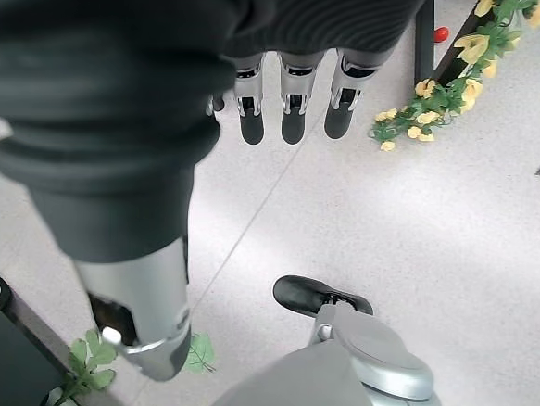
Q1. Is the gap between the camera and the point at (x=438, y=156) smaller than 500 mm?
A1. No

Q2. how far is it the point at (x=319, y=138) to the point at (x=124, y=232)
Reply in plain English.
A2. Straight-line distance, the point at (x=319, y=138) to the point at (x=124, y=232): 630 mm.

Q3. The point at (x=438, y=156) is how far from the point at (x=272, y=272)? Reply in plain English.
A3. Straight-line distance, the point at (x=272, y=272) to the point at (x=438, y=156): 406 mm.

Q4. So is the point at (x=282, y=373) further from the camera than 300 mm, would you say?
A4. No

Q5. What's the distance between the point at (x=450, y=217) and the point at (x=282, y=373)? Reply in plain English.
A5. The vector from the point at (x=450, y=217) to the point at (x=282, y=373) has a length of 521 mm.

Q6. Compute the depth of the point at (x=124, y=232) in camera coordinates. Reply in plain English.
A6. The z-distance from the camera to the point at (x=124, y=232) is 57 mm.

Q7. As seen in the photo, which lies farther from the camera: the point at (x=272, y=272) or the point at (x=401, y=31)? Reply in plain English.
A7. Of the point at (x=272, y=272) and the point at (x=401, y=31), the one farther from the camera is the point at (x=272, y=272).

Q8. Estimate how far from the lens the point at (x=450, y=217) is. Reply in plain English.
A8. In this image, the depth of the point at (x=450, y=217) is roughly 583 mm.

